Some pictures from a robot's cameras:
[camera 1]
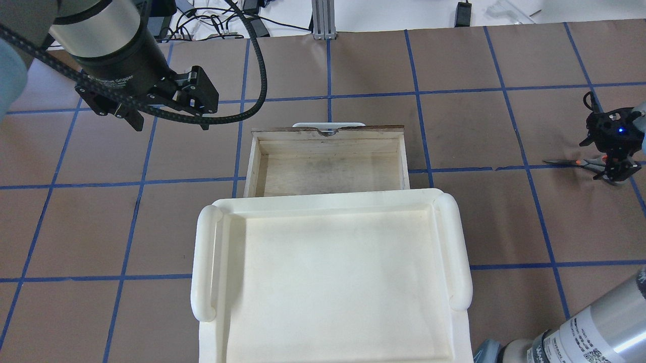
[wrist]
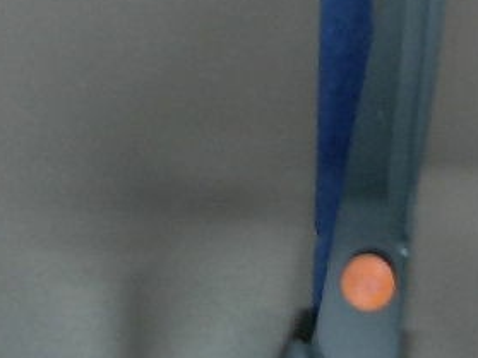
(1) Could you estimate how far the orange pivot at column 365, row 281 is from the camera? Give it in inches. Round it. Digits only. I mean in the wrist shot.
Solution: 6
